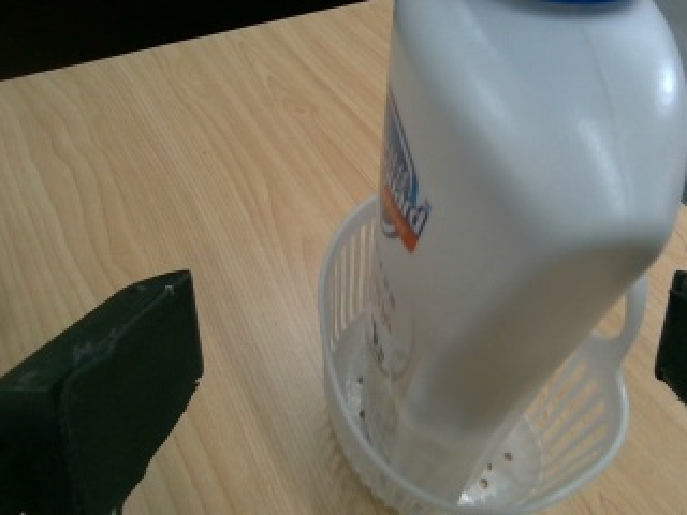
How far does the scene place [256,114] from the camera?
1.336 ft

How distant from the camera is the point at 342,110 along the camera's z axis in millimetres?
410

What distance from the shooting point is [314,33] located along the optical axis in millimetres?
498

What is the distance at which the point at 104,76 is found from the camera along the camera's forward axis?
1.461 feet

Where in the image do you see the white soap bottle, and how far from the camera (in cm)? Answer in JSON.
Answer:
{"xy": [533, 215], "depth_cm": 7.0}

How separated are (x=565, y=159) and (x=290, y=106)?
37.5cm

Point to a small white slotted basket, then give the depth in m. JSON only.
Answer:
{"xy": [578, 421], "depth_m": 0.167}

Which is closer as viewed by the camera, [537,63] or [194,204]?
[537,63]

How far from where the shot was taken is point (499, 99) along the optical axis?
0.240ft

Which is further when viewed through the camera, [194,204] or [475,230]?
[194,204]

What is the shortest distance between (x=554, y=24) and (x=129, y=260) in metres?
0.293

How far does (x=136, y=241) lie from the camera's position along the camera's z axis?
31.9 centimetres

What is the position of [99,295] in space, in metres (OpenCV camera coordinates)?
(-0.145, 0.023, 0.293)

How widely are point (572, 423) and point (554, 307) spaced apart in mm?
116

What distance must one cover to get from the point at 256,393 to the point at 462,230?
0.195 metres

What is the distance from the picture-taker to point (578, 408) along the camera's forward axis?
169mm

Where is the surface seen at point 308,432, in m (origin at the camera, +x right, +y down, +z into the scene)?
(-0.017, 0.088, 0.237)

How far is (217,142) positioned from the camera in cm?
38.4

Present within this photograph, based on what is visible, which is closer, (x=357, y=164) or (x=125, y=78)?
(x=357, y=164)
